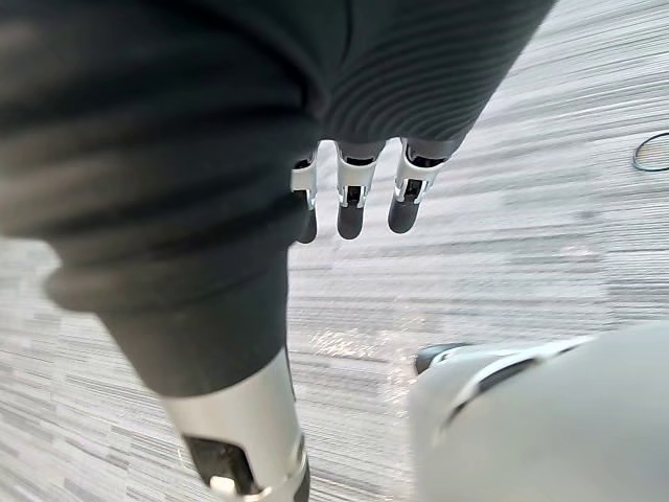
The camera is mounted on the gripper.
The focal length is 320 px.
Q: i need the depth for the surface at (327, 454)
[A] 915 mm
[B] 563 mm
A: B
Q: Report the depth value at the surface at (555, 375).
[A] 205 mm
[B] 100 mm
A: A
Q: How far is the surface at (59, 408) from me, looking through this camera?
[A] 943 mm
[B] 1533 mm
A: A
